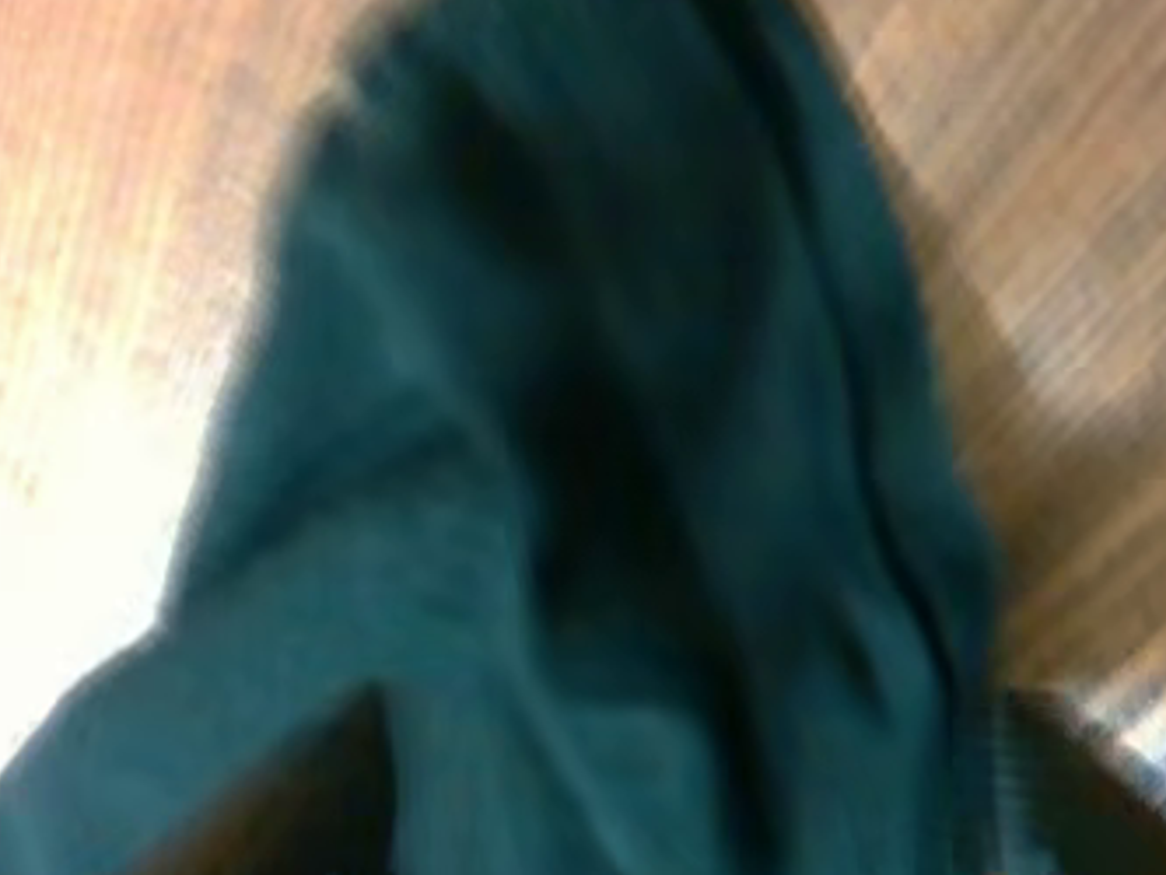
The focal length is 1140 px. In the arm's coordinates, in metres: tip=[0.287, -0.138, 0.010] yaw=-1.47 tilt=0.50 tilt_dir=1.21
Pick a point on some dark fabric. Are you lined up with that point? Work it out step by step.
Dark fabric: at (583, 516)
Going straight down, the gripper lands at: (797, 645)
Gap right in the picture ≈ -0.024 m
Gap up in the picture ≈ 0.009 m
Picture right, in the arm's axes = (cos(yaw), sin(yaw)) = (cos(-1.47), sin(-1.47)) = (0.101, -0.995)
Picture up, in the arm's axes = (-sin(yaw), cos(yaw)) = (0.995, 0.101)
Move = gap right × picture right + gap up × picture up = -0.024 × (0.101, -0.995) + 0.009 × (0.995, 0.101) = (0.007, 0.025) m
New position = tip + move = (0.287, -0.138) + (0.007, 0.025) = (0.294, -0.113) m
Length of the move = √(0.007² + 0.025²) = 0.026 m
Lined up (within 0.02 m)? 0.026 ≥ 0.02, so no
